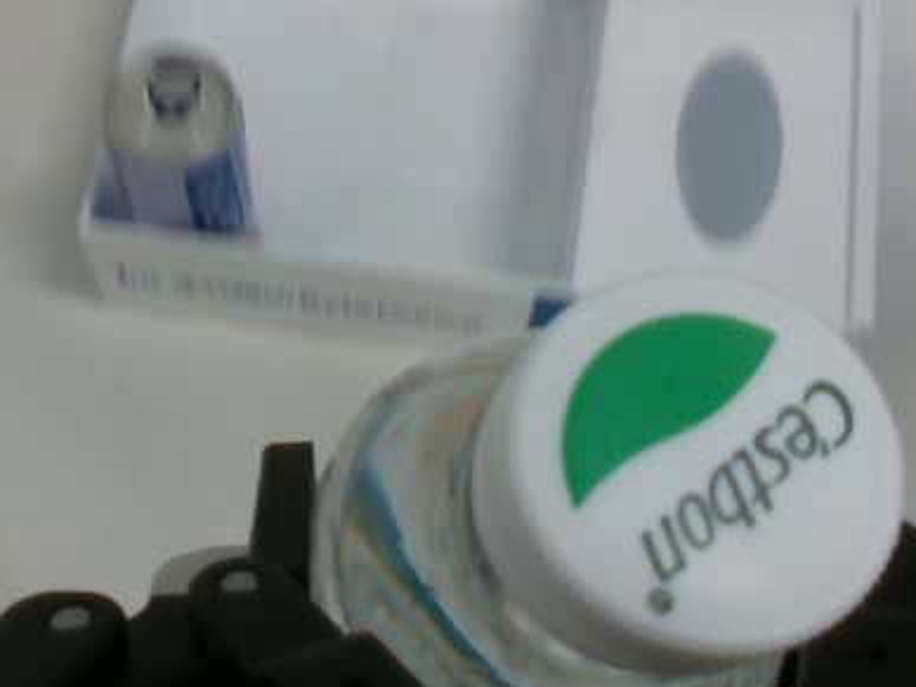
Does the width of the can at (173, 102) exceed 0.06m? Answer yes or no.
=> No
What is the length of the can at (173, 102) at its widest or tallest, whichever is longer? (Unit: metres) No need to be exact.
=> 0.07m
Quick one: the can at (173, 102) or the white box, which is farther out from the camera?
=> The white box
